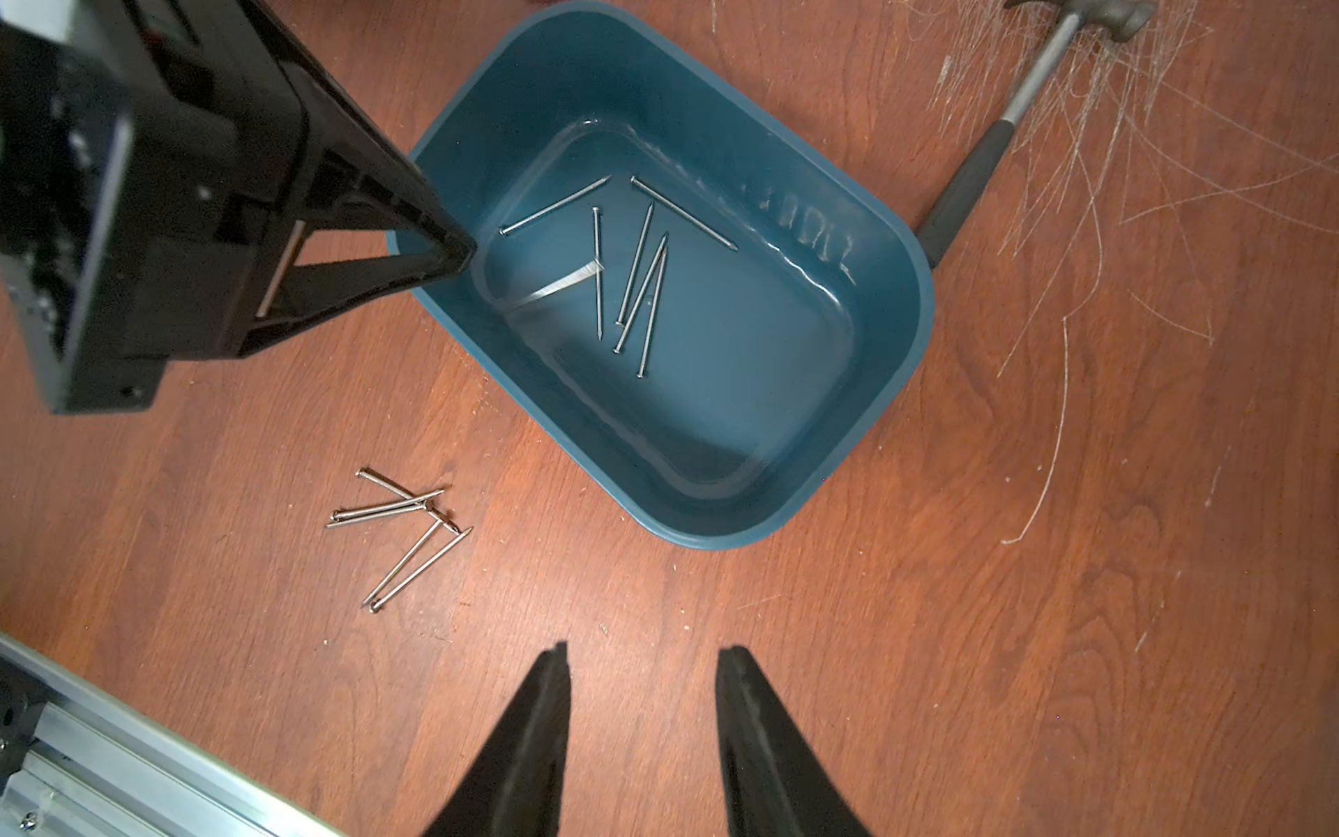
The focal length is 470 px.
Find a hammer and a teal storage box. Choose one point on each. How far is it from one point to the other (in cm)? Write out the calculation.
Hammer: pixel (1005, 127), depth ≈ 24.2 cm
Teal storage box: pixel (834, 240), depth ≈ 22.5 cm
Gap across the image ≈ 11.3 cm
Depth gap = 24.2 - 22.5 = 1.7 cm
Straight-line distance = sqrt(gap across the image^2 + depth gap^2) = sqrt(11.3^2 + 1.7^2) = 11.4 cm
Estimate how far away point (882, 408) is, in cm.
18.5
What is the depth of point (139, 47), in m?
0.078
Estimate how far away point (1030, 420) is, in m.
0.237
